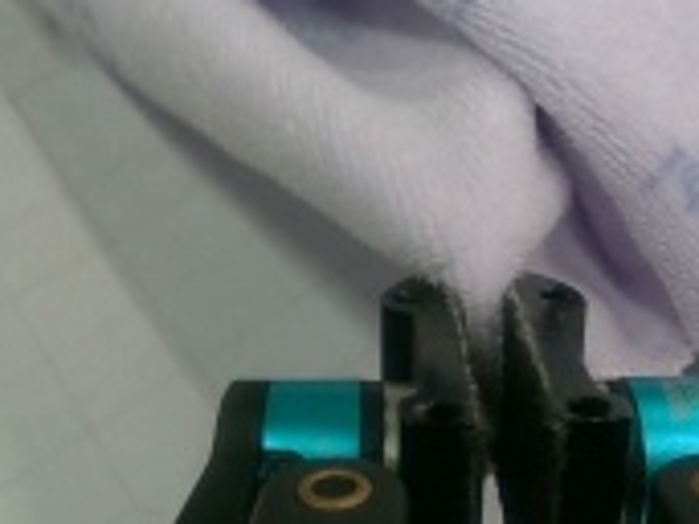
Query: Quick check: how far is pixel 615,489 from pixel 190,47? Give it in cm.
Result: 9.4 cm.
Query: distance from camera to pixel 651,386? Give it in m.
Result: 0.083 m.
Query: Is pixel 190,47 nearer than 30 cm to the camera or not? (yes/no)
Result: Yes.
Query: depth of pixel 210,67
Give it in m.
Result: 0.136 m.
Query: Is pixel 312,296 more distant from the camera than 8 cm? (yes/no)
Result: Yes.
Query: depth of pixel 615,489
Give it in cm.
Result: 7.7 cm.
